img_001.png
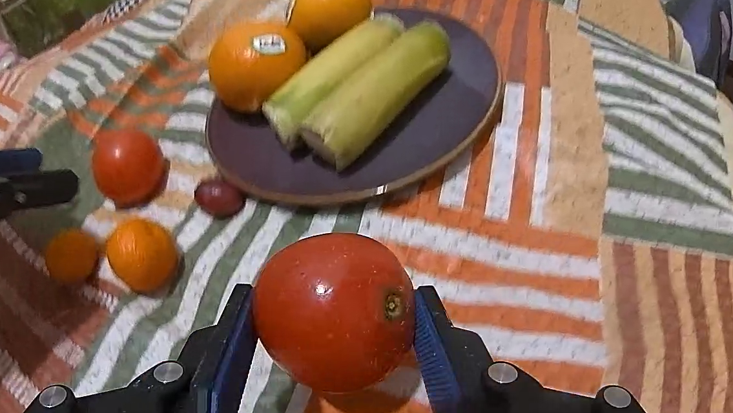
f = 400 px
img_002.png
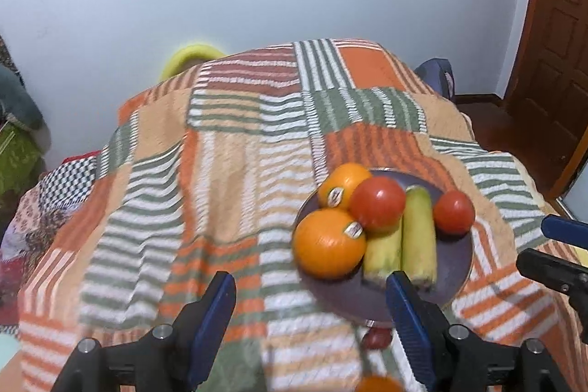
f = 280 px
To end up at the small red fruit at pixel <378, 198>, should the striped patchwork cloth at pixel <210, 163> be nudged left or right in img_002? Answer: Right.
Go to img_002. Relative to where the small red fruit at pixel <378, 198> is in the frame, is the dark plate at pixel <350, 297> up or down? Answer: Down.
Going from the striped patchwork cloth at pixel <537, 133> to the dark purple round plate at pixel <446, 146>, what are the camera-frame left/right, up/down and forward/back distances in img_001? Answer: 5.3cm left, 0.9cm down, 0.1cm back.
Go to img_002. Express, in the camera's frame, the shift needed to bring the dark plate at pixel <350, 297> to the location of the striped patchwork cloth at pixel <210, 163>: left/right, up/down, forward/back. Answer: 17.3cm left, 14.2cm up, 11.1cm forward.
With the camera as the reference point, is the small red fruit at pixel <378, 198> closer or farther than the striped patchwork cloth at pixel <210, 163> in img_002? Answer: Closer.
